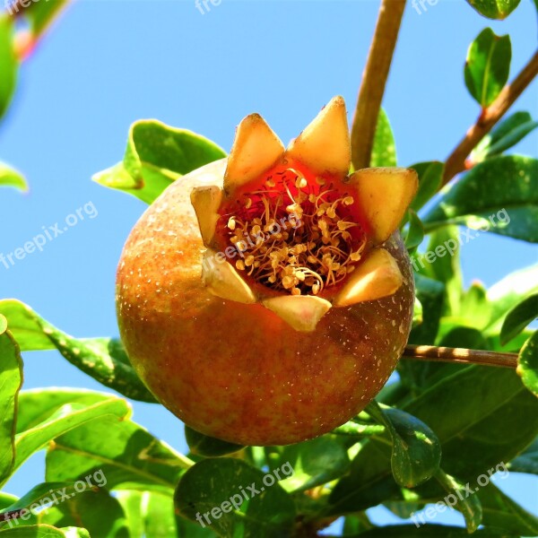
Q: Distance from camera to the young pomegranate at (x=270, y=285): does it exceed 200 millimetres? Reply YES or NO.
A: YES
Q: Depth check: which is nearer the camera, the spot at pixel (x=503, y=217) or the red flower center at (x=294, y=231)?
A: red flower center at (x=294, y=231)
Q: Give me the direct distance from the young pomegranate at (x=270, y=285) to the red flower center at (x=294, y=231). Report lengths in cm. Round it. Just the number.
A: 2
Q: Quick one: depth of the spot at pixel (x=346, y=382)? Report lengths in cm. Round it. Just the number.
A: 22
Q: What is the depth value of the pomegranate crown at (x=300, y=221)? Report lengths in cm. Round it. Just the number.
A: 25
